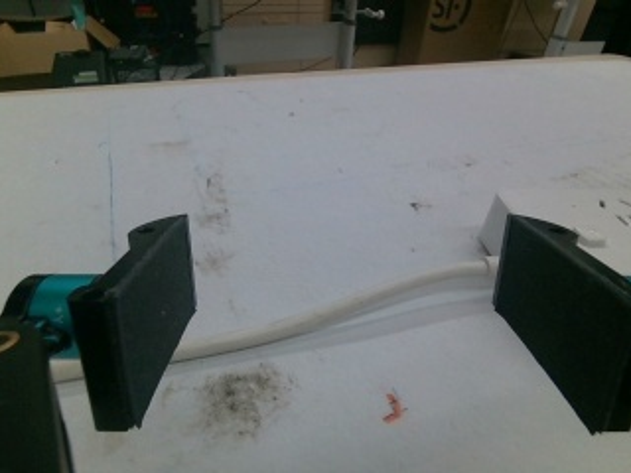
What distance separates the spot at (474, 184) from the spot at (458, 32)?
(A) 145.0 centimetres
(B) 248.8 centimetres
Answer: (B) 248.8 centimetres
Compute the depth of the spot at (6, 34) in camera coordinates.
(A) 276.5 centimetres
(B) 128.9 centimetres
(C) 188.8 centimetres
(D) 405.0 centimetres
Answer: (C) 188.8 centimetres
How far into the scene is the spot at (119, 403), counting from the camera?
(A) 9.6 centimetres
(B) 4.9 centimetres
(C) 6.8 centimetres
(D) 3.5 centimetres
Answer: (C) 6.8 centimetres
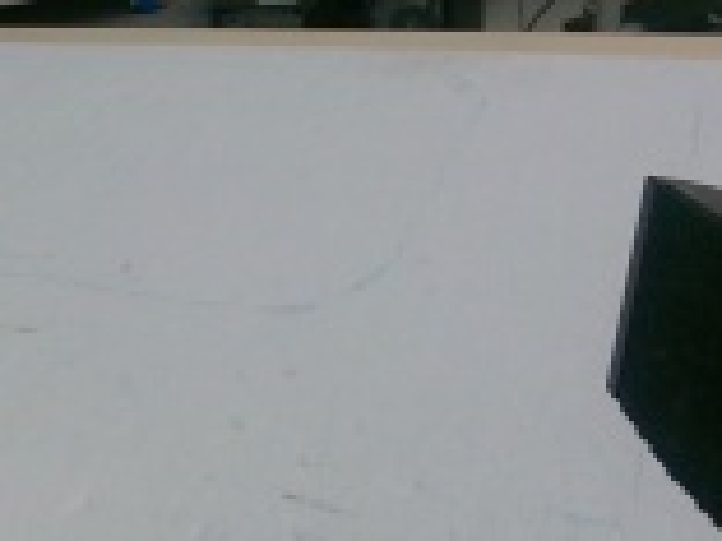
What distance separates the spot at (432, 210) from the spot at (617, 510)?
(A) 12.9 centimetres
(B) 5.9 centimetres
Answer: (A) 12.9 centimetres
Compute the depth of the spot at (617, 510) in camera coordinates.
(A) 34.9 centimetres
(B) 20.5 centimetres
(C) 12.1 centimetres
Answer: (B) 20.5 centimetres
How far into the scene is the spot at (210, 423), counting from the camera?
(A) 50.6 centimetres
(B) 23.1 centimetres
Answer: (B) 23.1 centimetres
